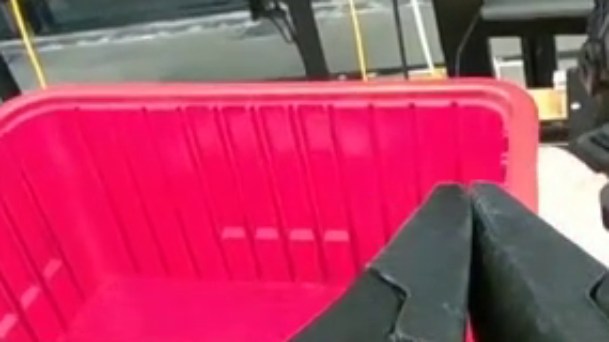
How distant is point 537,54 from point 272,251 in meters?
0.525

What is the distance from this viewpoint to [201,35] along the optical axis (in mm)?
3732

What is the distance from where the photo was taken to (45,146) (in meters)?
0.634

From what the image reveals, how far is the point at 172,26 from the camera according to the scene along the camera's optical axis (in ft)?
12.882

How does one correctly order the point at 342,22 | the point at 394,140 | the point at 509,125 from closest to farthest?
1. the point at 509,125
2. the point at 394,140
3. the point at 342,22

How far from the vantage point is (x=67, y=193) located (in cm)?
65.5

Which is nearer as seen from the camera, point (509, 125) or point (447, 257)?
point (447, 257)

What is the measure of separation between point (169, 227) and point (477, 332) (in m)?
0.597

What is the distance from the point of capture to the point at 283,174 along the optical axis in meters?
0.602

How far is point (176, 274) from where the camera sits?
0.701m

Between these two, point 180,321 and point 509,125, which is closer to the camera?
point 509,125

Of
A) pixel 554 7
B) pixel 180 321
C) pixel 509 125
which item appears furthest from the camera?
pixel 554 7

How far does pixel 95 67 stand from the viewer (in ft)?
12.137

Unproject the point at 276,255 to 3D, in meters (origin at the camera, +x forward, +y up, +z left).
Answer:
(0.654, -0.075, 0.022)

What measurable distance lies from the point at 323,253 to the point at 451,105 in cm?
19.6

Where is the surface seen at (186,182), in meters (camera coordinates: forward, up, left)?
(0.638, -0.008, 0.101)

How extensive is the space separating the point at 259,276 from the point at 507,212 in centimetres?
59.6

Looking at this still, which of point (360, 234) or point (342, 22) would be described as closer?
point (360, 234)

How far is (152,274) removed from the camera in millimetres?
708

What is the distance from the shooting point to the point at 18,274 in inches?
24.18

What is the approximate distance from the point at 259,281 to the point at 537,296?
0.619m

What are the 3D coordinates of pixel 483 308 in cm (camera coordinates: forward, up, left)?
(8.7, -1.7, -2.3)

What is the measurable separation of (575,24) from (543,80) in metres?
0.091
